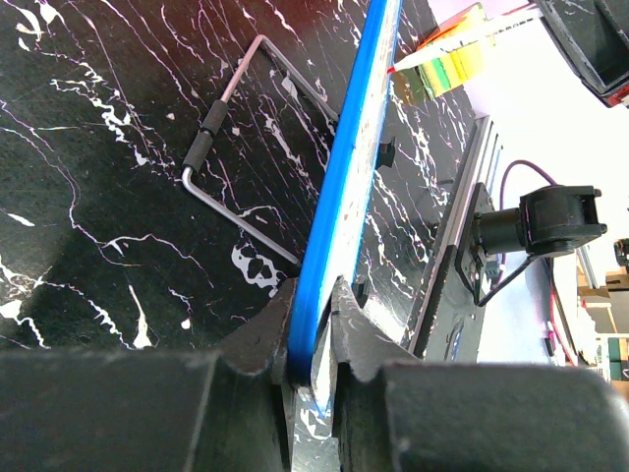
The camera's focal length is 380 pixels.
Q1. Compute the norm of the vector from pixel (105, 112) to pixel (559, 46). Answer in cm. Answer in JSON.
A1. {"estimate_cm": 28.5}

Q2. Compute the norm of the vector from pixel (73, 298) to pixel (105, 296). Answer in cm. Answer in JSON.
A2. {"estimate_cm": 1.5}

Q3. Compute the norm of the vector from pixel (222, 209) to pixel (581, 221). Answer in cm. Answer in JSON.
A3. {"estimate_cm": 44.0}

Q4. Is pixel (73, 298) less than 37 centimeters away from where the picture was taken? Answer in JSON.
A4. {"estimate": true}

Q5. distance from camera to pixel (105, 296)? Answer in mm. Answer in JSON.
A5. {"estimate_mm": 191}

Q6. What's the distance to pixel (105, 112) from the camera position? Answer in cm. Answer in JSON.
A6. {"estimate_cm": 20.5}

